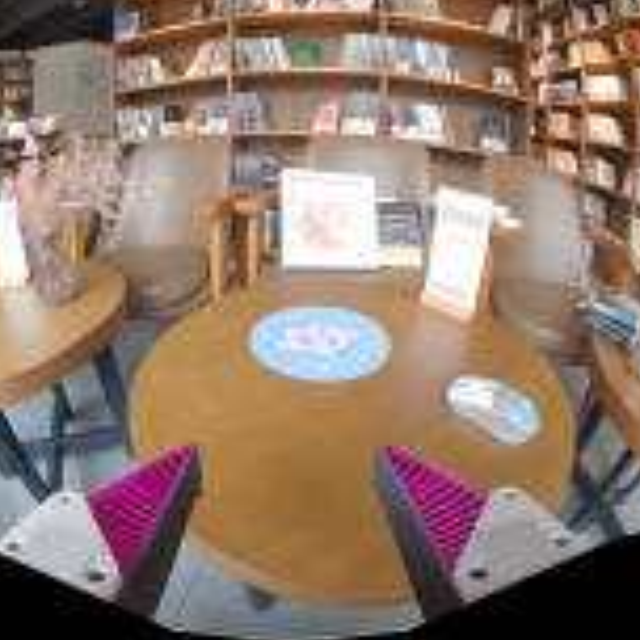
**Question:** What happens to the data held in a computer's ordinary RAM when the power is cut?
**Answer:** The data is lost because ordinary RAM needs power to keep it.

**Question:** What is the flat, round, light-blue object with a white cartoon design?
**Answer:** It is a round mat, like a mouse pad.

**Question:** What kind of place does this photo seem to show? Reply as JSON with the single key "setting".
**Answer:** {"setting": "a bookstore or library seating area"}

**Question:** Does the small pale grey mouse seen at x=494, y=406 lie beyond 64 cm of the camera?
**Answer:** No

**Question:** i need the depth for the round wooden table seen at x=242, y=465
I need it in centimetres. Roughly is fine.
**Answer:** 33 cm

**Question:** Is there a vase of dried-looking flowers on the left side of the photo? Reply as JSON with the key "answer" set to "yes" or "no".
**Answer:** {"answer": "yes"}

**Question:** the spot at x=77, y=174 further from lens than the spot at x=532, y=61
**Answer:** No

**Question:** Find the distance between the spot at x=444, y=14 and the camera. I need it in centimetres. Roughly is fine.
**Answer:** 161 cm

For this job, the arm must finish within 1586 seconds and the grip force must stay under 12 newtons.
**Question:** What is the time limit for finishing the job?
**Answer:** 1586 seconds

